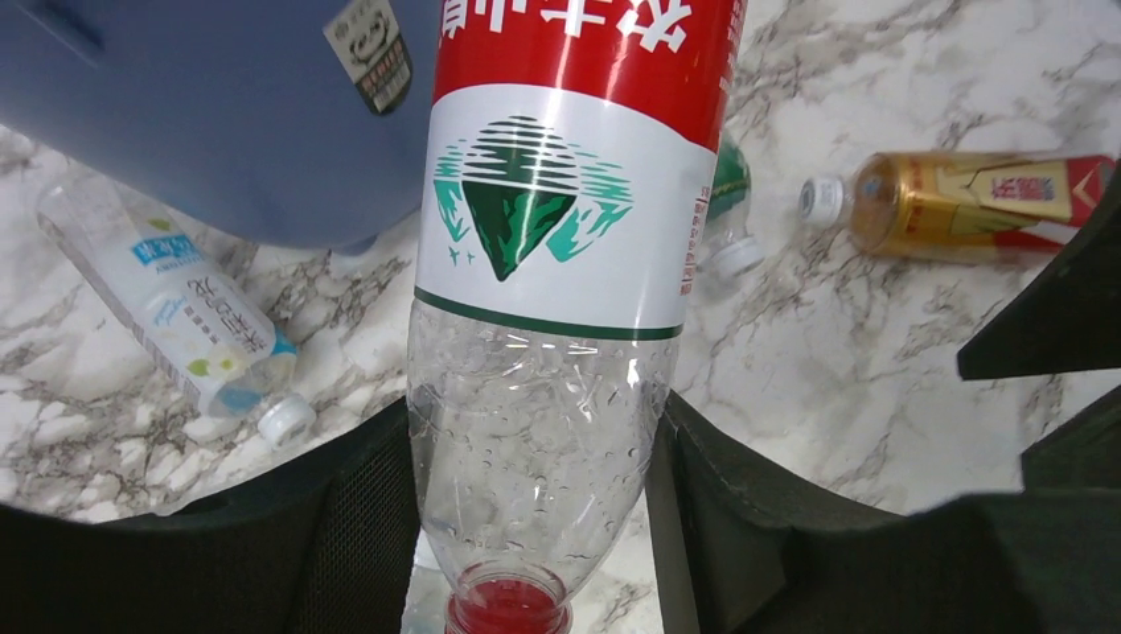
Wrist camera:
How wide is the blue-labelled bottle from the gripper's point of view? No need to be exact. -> Looks like 59 mm.
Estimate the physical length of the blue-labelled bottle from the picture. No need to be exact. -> I'd say 216 mm.
